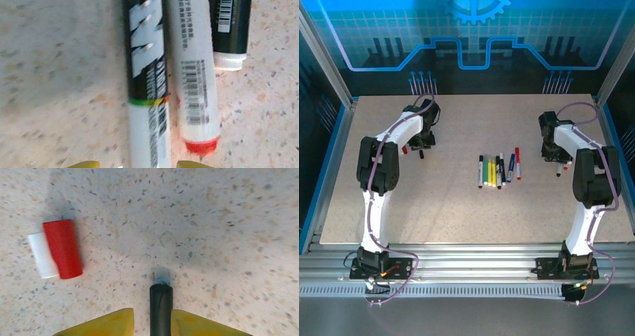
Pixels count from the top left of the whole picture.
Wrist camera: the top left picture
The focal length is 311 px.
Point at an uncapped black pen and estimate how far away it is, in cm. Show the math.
Pixel: (145, 98)
Opposite edges: (127, 78), (167, 76)
Size in the image = √((167 - 127)² + (78 - 76)²) = 40 px
Real size ≈ 1.5 cm
Distance from the camera = focal length × real size / size in the image = 311 × 1.5 / 40 = 11.7 cm
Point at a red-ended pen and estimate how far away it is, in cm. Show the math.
Pixel: (184, 11)
Opposite edges: (167, 12), (209, 8)
Size in the image = √((209 - 167)² + (12 - 8)²) = 42 px
Real size ≈ 1.6 cm
Distance from the camera = focal length × real size / size in the image = 311 × 1.6 / 42 = 11.8 cm
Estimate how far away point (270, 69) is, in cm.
14.6
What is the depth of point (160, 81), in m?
0.113
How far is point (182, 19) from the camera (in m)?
0.111
